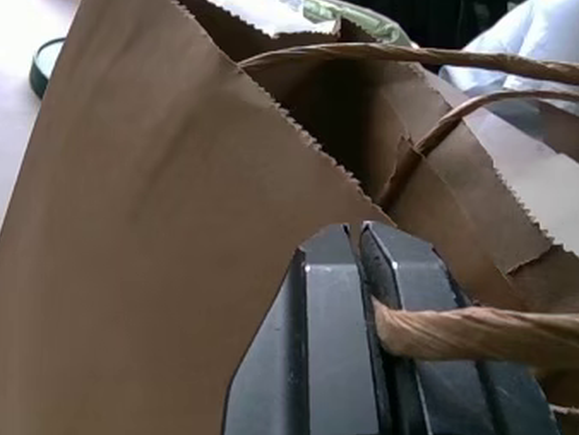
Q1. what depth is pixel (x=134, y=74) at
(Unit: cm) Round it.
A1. The camera is 16 cm from pixel (x=134, y=74).

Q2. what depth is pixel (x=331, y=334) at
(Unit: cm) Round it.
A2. The camera is 7 cm from pixel (x=331, y=334).

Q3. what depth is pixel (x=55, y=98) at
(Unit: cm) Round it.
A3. The camera is 18 cm from pixel (x=55, y=98).

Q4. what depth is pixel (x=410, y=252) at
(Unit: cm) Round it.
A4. The camera is 8 cm from pixel (x=410, y=252).

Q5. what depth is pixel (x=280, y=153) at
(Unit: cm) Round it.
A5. The camera is 12 cm from pixel (x=280, y=153).

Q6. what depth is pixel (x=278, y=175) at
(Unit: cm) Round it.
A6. The camera is 12 cm from pixel (x=278, y=175).

